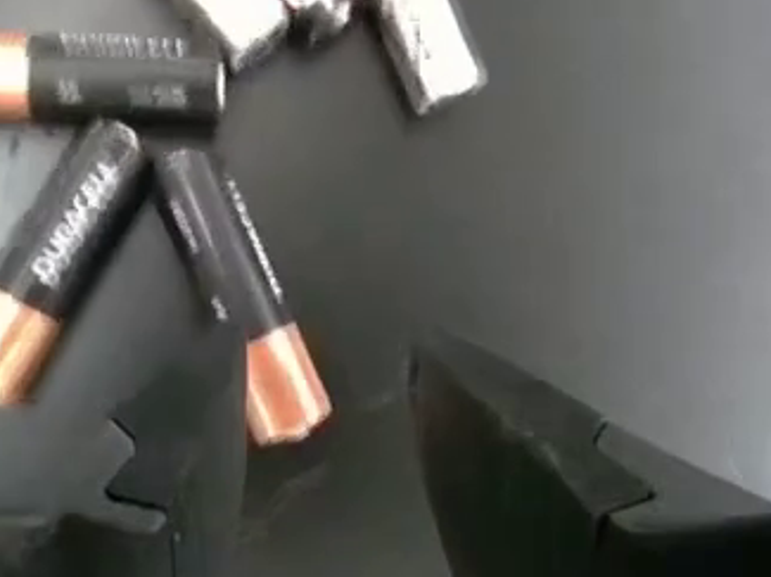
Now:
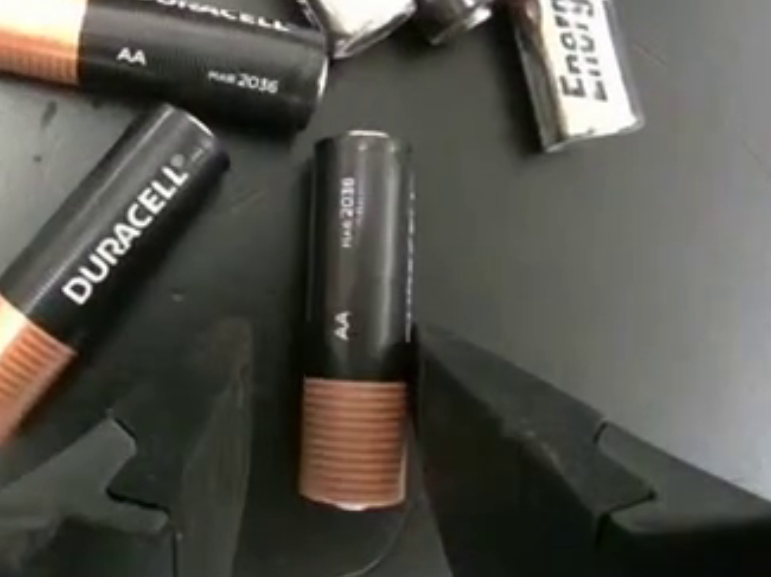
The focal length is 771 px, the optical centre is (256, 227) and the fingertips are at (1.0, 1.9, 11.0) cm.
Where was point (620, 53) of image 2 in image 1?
[462, 26]
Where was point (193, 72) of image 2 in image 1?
[118, 96]
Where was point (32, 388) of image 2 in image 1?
[28, 355]
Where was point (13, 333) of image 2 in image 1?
[6, 313]
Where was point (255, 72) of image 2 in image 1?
[165, 86]
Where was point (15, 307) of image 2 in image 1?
[4, 293]
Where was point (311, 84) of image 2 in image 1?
[212, 89]
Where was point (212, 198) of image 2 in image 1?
[148, 189]
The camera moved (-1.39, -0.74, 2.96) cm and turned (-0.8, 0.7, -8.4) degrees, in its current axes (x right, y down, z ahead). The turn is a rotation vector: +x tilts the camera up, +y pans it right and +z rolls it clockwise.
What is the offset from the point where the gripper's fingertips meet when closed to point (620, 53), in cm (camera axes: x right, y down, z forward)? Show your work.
Match in image 1: (462, 26)
Lens distortion: small
Corrected for the turn = (462, 26) rotated by (0.8, -0.7, 8.4) degrees = (481, 47)
Disparity in x = 481 - 620 = -139 px
Pixels from centre = 481 - 256 = 225 px
Depth = (focal length × move right - pixels from centre × move ahead) / disparity = (771 × (-1.39) - 225 × 2.96) / (-139) = (-1071.69 - 666) / (-139) = -1737.69 / (-139) = 12.5 cm
Right of the camera = (x - centre x) × depth / focal length = (620 - 256) × 12.5 / 771 = 5.9 cm
Down from the camera = (y - centre y) × depth / focal length = (53 - 227) × 12.5 / 771 = -2.8 cm
From the fingertips = (right, down, depth) - fingertips = (5.9, -2.8, 12.5) - (1.0, 1.9, 11.0) = (4.9, -4.7, 1.5) cm
Between the fingers? no
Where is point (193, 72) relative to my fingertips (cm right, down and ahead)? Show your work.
Match in image 1: (118, 96)
Lens distortion: small
Corrected for the turn = (118, 96) rotated by (0.8, -0.7, 8.4) degrees = (129, 65)
Disparity in x = 129 - 193 = -64 px
Pixels from centre = 129 - 256 = -127 px
Depth = (focal length × move right - pixels from centre × move ahead) / disparity = (771 × (-1.39) - (-127) × 2.96) / (-64) = (-1071.69 - (-375.92)) / (-64) = -695.77 / (-64) = 10.9 cm
Right of the camera = (x - centre x) × depth / focal length = (193 - 256) × 10.9 / 771 = -0.9 cm
Down from the camera = (y - centre y) × depth / focal length = (72 - 227) × 10.9 / 771 = -2.2 cm
From the fingertips = (right, down, depth) - fingertips = (-0.9, -2.2, 10.9) - (1.0, 1.9, 11.0) = (-1.9, -4.1, -0.1) cm
Between the fingers? no
